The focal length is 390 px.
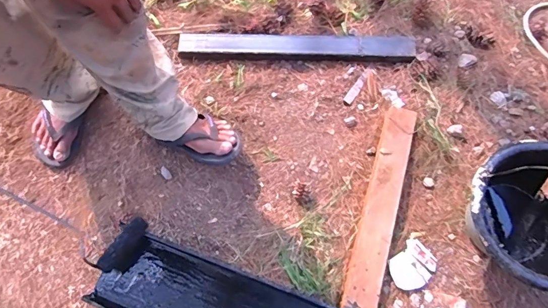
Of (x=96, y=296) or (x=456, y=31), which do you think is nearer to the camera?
(x=96, y=296)

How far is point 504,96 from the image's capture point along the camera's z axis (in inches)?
37.04

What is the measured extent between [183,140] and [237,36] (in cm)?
32.4

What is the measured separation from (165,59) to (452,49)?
0.680 meters

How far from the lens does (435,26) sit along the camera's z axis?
98.7 cm

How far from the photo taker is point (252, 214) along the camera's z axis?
2.843 feet

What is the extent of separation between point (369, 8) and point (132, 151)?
70.0 cm

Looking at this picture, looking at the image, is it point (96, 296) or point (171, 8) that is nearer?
point (96, 296)

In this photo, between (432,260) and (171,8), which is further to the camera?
(171,8)

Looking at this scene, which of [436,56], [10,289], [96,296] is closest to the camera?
[96,296]

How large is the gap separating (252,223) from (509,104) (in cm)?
65.8

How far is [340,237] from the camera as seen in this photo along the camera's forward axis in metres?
0.842

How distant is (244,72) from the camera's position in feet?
3.175

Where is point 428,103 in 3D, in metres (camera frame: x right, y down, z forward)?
(0.358, -0.119, 0.920)

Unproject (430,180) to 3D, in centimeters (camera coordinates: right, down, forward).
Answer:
(34.6, 5.8, 88.5)

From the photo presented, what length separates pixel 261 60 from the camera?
0.976 metres

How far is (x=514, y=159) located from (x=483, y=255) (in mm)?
212

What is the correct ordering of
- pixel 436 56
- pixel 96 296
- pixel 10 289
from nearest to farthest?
pixel 96 296
pixel 10 289
pixel 436 56

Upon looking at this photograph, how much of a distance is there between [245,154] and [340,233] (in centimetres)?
27.8

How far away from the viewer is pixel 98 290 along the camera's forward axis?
27.91 inches

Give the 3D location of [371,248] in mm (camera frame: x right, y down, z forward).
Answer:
(194, 190, 799)

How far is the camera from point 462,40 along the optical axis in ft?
3.198

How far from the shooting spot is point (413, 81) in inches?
36.96
